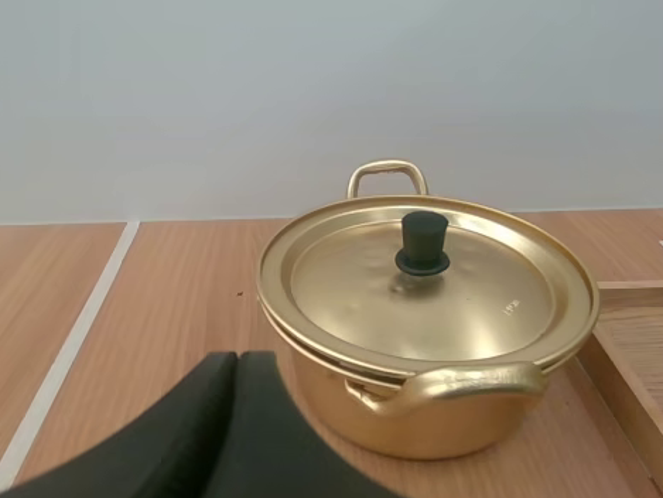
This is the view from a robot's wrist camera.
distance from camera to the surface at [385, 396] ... 0.235 m
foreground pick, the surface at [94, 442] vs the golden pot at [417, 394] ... the golden pot at [417, 394]
